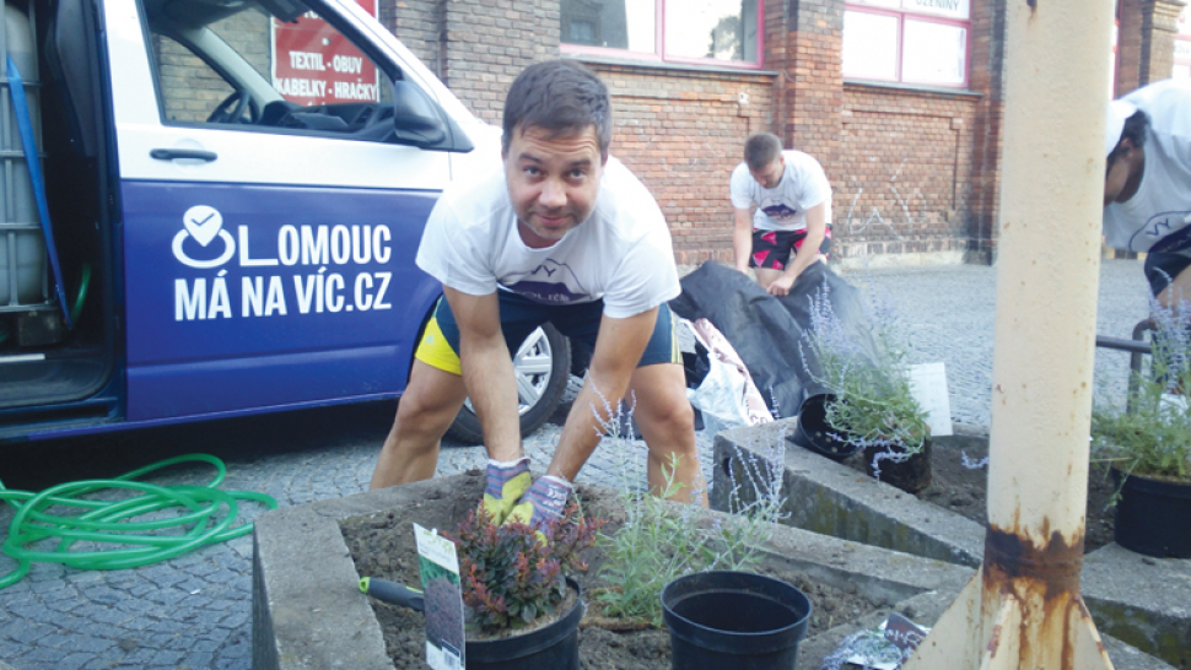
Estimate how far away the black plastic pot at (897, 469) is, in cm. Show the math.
Edge pixels: (866, 466), (931, 466)
Real span: about 20.4 cm
Span in pixels = 931 - 866 = 65 px
Focal length: about 920 px
Depth = focal length * real span / span in pixels = 920 * 20.4 / 65 = 288.7 cm
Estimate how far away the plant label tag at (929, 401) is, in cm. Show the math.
Edge pixels: (926, 363), (934, 436)
Real span: about 23.2 cm
Span in pixels = sqrt((934 - 926)^2 + (436 - 363)^2) = 73 px
Depth = focal length * real span / span in pixels = 920 * 23.2 / 73 = 292.4 cm
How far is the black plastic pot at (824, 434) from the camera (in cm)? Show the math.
Edge pixels: (831, 393), (831, 459)
Real span: about 22.3 cm
Span in pixels = 459 - 393 = 66 px
Depth = focal length * real span / span in pixels = 920 * 22.3 / 66 = 310.8 cm
